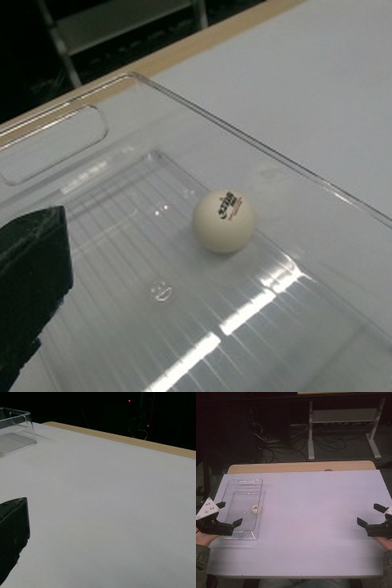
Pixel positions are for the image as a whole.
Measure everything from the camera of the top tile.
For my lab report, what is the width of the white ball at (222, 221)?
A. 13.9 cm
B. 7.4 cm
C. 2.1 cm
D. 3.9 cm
D. 3.9 cm

